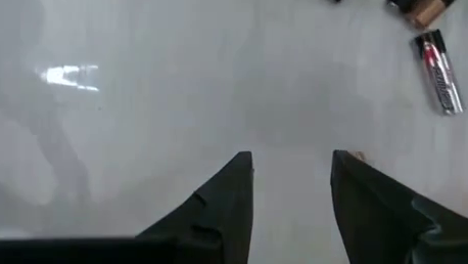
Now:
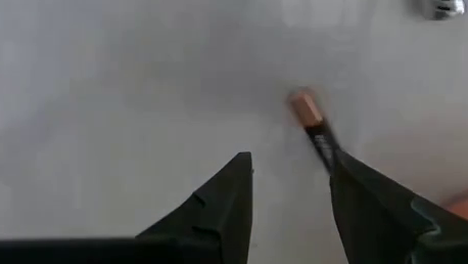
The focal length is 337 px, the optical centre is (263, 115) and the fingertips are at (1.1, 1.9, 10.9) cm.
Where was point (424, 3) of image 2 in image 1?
[437, 104]
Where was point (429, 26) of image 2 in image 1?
[443, 119]
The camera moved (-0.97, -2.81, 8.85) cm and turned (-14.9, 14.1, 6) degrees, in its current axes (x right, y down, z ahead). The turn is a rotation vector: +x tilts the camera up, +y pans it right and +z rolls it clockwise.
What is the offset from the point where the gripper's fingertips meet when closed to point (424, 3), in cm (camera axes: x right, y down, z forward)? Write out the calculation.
Match in image 1: (437, 104)
Lens distortion: small
Without the rotation = (437, 104) rotated by (14.9, -14.1, -6) degrees = (341, 5)
Shift in x = 341 - 424 = -83 px
Pixels from centre = 341 - 263 = 78 px
Depth = (focal length * move right - pixels from centre * move ahead) / shift = (337 * (-0.97) - 78 * 8.85) / (-83) = (-326.89 - 690.3) / (-83) = -1017.19 / (-83) = 12.3 cm
Right of the camera = (x - centre x) * depth / focal length = (424 - 263) * 12.3 / 337 = 5.9 cm
Down from the camera = (y - centre y) * depth / focal length = (3 - 115) * 12.3 / 337 = -4.1 cm
From the fingertips = (right, down, depth) - fingertips = (5.9, -4.1, 12.3) - (1.1, 1.9, 10.9) = (4.8, -6.0, 1.4) cm
If I closed now, would that point be between the fingertips? no
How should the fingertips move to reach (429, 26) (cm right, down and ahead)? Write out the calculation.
Match in image 1: (443, 119)
Lens distortion: small
Without the rotation = (443, 119) rotated by (14.9, -14.1, -6) degrees = (346, 19)
Shift in x = 346 - 429 = -83 px
Pixels from centre = 346 - 263 = 83 px
Depth = (focal length * move right - pixels from centre * move ahead) / shift = (337 * (-0.97) - 83 * 8.85) / (-83) = (-326.89 - 734.55) / (-83) = -1061.44 / (-83) = 12.8 cm
Right of the camera = (x - centre x) * depth / focal length = (429 - 263) * 12.8 / 337 = 6.3 cm
Down from the camera = (y - centre y) * depth / focal length = (26 - 115) * 12.8 / 337 = -3.4 cm
From the fingertips = (right, down, depth) - fingertips = (6.3, -3.4, 12.8) - (1.1, 1.9, 10.9) = (5.2, -5.3, 1.9) cm
If I closed now, would that point be between the fingertips? no
